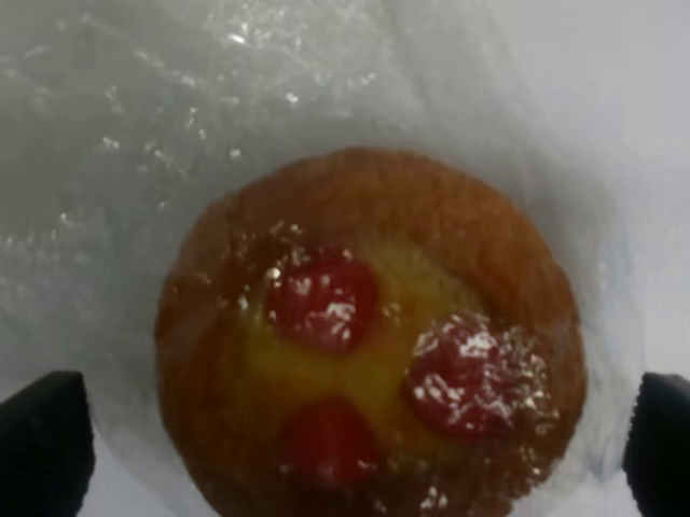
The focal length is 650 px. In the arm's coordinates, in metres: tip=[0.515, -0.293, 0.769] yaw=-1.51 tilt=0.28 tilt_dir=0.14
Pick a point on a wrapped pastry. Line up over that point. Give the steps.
Wrapped pastry: at (372, 334)
Where the gripper would land: (360, 422)
Offset right in the picture ≈ 0.002 m
Offset up in the picture ≈ 0.019 m
Picture right, in the arm's axes = (cos(yaw), sin(yaw)) = (cos(-1.51), sin(-1.51)) = (0.061, -0.998)
Picture up, in the arm's axes = (-sin(yaw), cos(yaw)) = (0.998, 0.061)
Move = offset right × picture right + offset up × picture up = 0.002 × (0.061, -0.998) + 0.019 × (0.998, 0.061) = (0.019, -0.001) m
Goal = tip + move = (0.515, -0.293) + (0.019, -0.001) = (0.534, -0.294) m
Distance to move = √(0.019² + (-0.001)²) = 0.019 m
Lined up before the move (within 0.02 m)? 0.019 < 0.02, so yes
